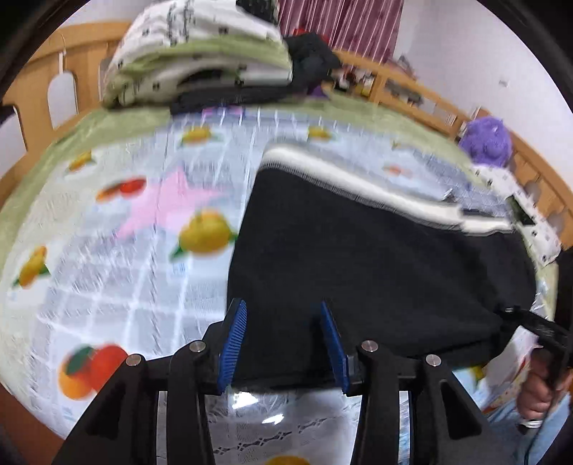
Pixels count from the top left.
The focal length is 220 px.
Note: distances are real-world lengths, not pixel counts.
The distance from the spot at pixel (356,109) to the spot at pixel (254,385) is 0.964 m.
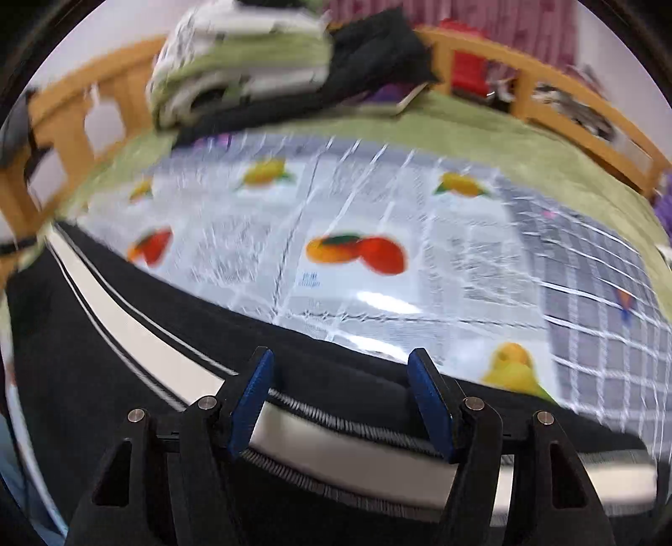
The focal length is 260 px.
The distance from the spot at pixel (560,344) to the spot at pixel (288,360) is 0.229 m.
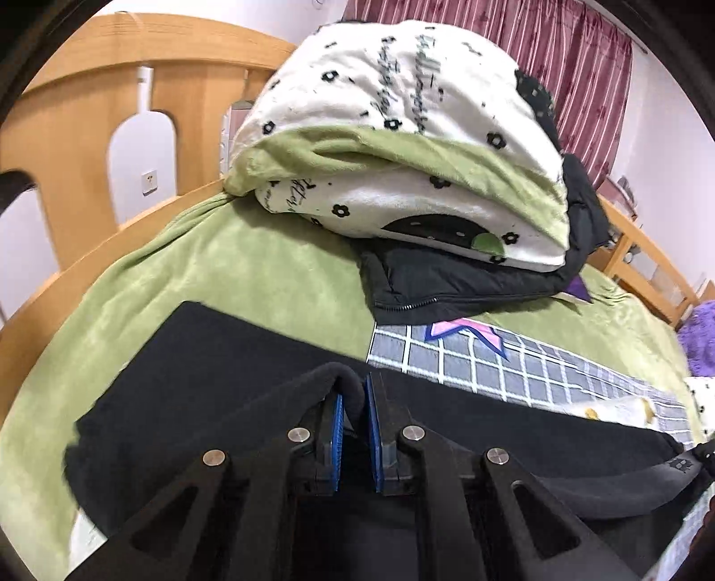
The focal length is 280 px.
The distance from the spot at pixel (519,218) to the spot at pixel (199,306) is 0.426 m.
